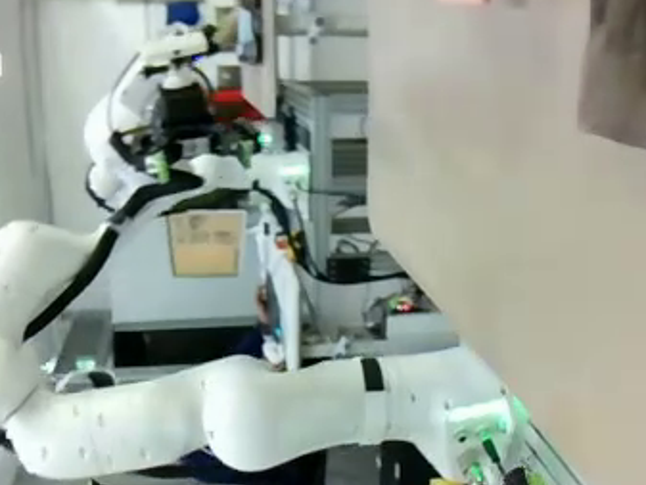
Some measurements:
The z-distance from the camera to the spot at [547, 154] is 489 millimeters.
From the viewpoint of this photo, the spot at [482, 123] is 601 millimeters away.
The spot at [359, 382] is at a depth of 846 millimeters.
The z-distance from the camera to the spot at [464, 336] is 661 millimeters.
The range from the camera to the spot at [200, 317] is 5391 millimeters.
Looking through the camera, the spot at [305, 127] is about 2380 millimeters away.
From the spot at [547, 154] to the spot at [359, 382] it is 443 millimeters.
